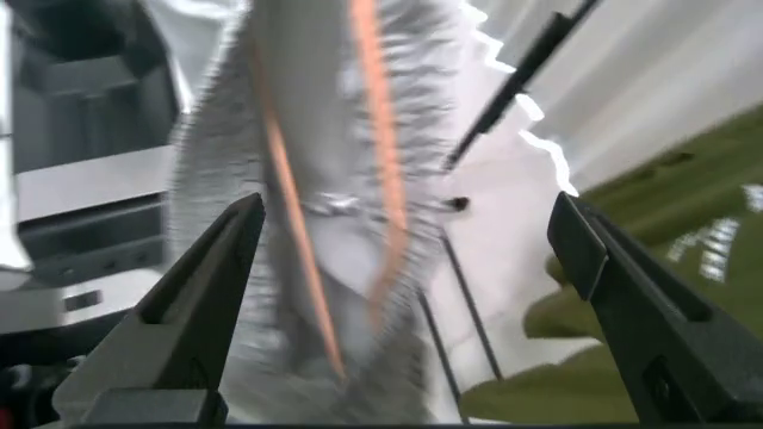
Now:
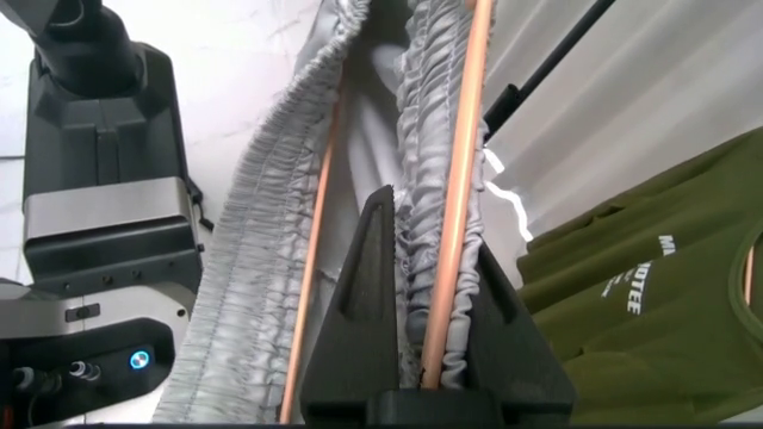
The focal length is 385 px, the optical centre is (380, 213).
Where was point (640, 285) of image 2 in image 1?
[724, 248]
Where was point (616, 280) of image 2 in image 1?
[690, 241]
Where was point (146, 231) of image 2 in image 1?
[145, 208]
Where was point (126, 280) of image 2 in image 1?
[129, 263]
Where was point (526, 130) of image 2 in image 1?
[569, 72]
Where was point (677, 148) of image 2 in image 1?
[757, 79]
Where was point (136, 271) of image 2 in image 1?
[139, 252]
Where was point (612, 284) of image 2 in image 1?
[684, 245]
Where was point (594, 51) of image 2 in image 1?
out of view
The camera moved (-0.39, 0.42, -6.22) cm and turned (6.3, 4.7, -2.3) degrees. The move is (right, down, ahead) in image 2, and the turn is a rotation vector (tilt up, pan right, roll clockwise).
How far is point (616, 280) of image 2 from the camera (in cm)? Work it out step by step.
Same point in image 1: (690, 241)
Lens distortion: small
Corrected for the turn = (690, 241) rotated by (-6.3, -4.7, 2.3) degrees = (643, 292)
Parallax in x = 643 - 616 = 27 px
Pixels from centre = 643 - 380 = 263 px
Depth = (focal length · move right - pixels from centre · move ahead) / parallax = (385 · (-0.39) - 263 · (-6.22)) / 27 = (-150.15 - (-1635.86)) / 27 = 1485.71 / 27 = 55.0 cm
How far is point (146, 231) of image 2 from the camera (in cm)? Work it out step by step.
Same point in image 1: (145, 208)
Lens distortion: small
Corrected for the turn = (145, 208) rotated by (-6.3, -4.7, 2.3) degrees = (98, 241)
Parallax in x = 98 - 146 = -48 px
Pixels from centre = 98 - 380 = -282 px
Depth = (focal length · move right - pixels from centre · move ahead) / parallax = (385 · (-0.39) - (-282) · (-6.22)) / (-48) = (-150.15 - 1754.04) / (-48) = -1904.19 / (-48) = 39.7 cm
